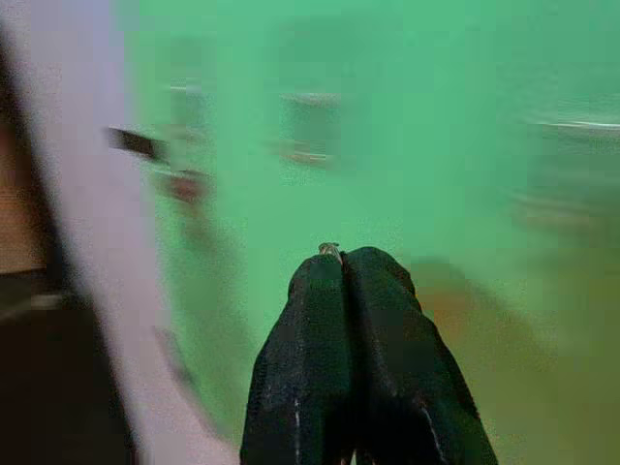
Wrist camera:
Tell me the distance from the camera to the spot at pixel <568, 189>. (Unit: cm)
9.2
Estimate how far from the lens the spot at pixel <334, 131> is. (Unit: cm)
14.1
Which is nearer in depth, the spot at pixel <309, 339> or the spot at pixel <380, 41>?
spot at pixel <309, 339>
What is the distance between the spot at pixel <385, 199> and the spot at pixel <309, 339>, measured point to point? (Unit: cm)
7.9
